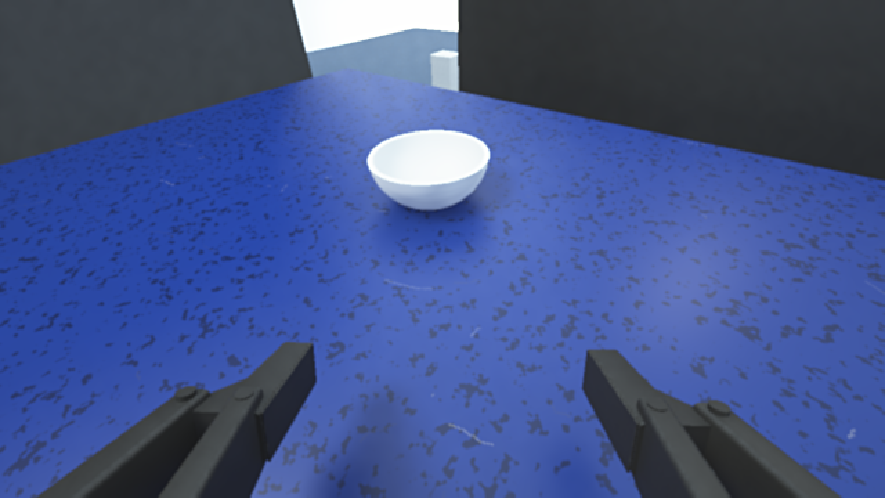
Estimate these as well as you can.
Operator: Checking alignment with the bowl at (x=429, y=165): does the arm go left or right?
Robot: left
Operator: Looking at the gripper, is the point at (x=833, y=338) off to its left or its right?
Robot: right
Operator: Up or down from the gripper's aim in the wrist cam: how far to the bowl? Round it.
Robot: up 6 centimetres
